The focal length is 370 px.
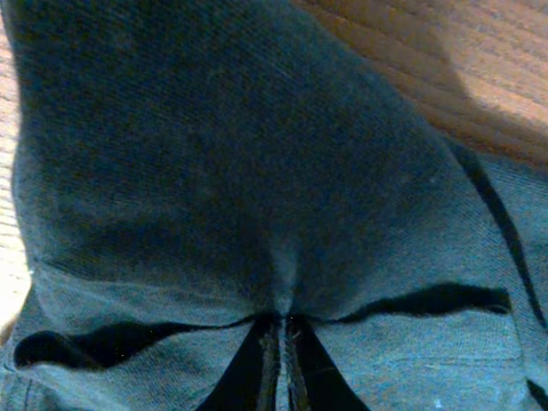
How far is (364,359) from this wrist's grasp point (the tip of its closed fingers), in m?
0.031

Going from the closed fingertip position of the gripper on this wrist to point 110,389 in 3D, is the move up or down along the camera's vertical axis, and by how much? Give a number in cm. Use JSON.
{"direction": "down", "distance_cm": 2.3}

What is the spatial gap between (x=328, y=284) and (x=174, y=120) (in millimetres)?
56

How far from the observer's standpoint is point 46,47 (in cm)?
7.3

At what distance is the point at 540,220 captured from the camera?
92 mm

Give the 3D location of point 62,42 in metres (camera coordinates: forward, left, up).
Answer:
(0.073, 0.041, 0.032)

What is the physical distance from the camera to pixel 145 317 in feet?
0.345

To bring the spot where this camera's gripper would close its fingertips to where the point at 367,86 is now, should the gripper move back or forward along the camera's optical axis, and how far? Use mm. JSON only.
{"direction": "back", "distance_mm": 19}

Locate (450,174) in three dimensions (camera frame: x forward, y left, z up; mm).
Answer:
(84, -40, 7)

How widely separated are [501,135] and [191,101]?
0.239ft

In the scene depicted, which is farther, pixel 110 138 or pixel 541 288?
pixel 541 288

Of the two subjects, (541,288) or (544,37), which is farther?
(541,288)

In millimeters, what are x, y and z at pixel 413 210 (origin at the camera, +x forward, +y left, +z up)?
(88, -33, -1)

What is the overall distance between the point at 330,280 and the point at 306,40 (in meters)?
0.058

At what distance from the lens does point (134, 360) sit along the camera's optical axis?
110 mm

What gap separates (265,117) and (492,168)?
54 mm

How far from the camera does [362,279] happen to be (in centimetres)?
9.7

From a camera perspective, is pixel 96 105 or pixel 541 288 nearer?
pixel 96 105

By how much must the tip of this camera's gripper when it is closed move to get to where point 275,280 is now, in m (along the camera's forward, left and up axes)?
(0.002, 0.000, 0.014)

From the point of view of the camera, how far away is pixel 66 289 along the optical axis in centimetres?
9.7

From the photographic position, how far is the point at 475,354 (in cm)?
11.0

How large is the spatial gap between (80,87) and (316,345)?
7.2 cm

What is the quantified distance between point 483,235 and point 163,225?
0.260 feet

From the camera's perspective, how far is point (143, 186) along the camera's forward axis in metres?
0.087

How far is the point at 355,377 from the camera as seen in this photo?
0.114 m
